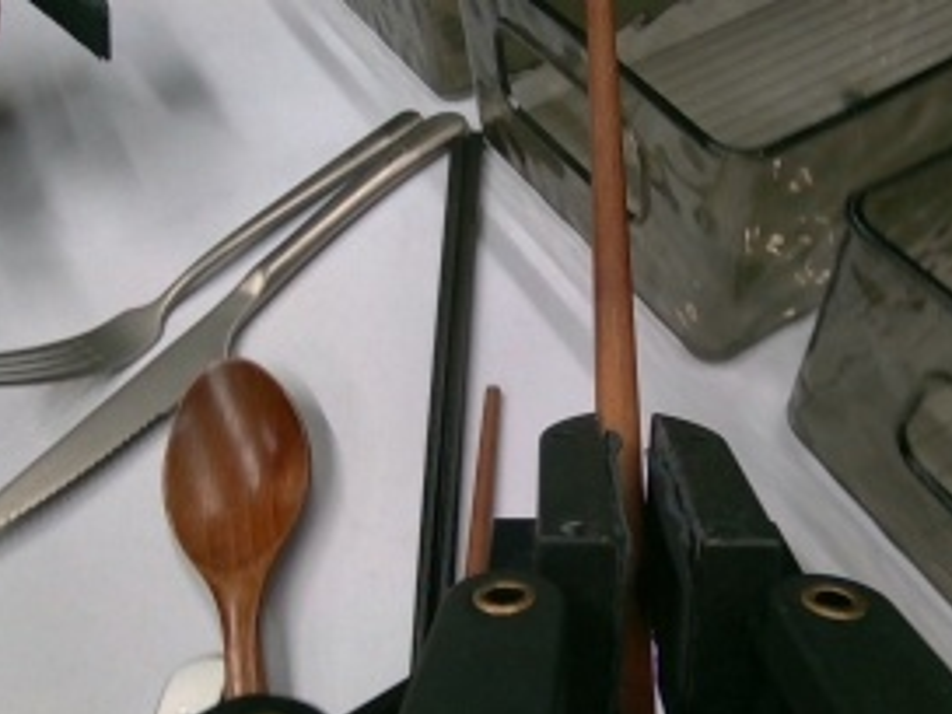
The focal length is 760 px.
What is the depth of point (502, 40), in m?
0.245
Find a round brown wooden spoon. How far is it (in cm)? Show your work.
Position in the image: (236, 463)
Endpoints: (173, 526), (292, 526)
Size in pixels = 292 - 173 = 119 px
Real size ≈ 3.2 cm
Distance from the camera = focal length × real size / size in pixels = 760 × 3.2 / 119 = 20.4 cm
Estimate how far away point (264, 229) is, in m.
0.280
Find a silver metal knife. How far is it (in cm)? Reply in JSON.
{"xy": [148, 393], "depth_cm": 23.8}
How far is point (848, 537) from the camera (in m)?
0.197
